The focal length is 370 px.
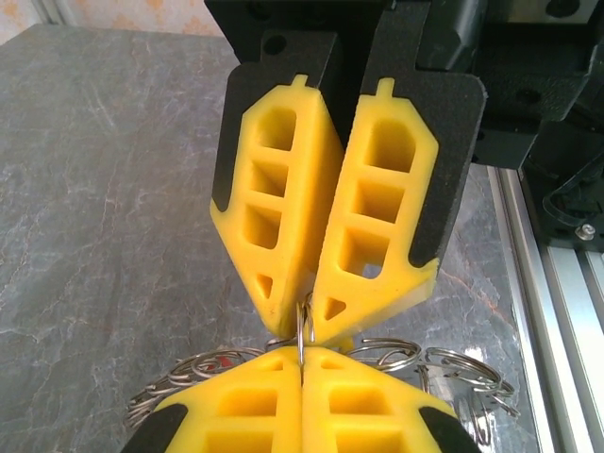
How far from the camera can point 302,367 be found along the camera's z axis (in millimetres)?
78

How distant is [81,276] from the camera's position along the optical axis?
30.1 cm

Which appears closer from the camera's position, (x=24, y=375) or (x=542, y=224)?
(x=24, y=375)

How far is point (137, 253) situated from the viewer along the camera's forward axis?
315 mm

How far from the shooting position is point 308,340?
0.090 meters

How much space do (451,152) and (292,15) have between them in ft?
0.182

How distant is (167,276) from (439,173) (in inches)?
10.45

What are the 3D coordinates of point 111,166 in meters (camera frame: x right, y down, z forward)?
(-0.195, -0.064, 0.387)

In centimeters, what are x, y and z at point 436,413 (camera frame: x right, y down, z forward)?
(2.3, 3.1, 6.1)

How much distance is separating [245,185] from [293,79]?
2.9 cm

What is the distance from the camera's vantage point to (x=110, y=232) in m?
0.330

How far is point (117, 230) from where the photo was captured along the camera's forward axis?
33.1 centimetres

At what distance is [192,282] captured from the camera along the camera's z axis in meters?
0.296

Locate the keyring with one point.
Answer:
(300, 338)

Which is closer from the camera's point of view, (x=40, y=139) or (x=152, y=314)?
(x=152, y=314)

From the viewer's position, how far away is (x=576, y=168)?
0.325 metres

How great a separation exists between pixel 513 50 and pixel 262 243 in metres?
0.083
